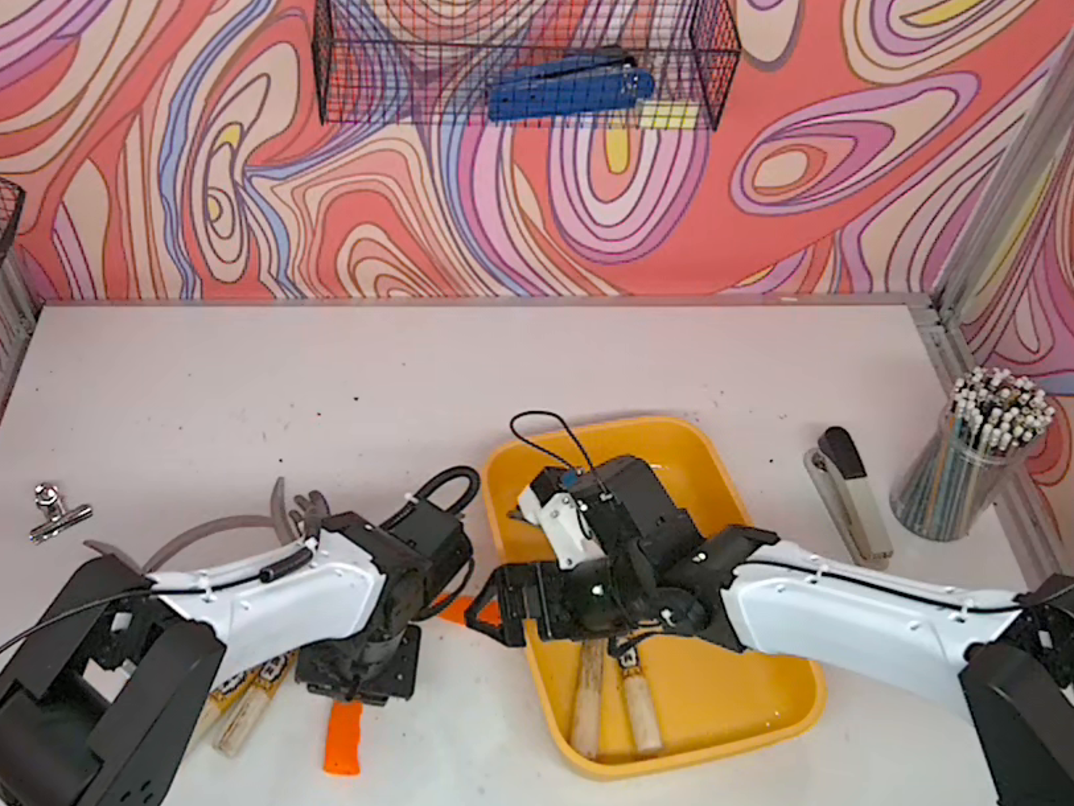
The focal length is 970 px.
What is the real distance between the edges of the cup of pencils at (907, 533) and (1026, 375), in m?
0.202
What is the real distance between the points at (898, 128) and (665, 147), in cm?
26.1
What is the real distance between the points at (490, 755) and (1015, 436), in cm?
55.6
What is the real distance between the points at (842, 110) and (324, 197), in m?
0.594
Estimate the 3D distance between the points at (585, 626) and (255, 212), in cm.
65.6
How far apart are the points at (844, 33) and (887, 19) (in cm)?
4.1
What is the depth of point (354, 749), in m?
0.871
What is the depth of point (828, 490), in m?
1.041
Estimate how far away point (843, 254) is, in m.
1.234
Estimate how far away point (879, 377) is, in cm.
124.3
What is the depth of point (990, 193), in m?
1.155
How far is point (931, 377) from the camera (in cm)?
116.2
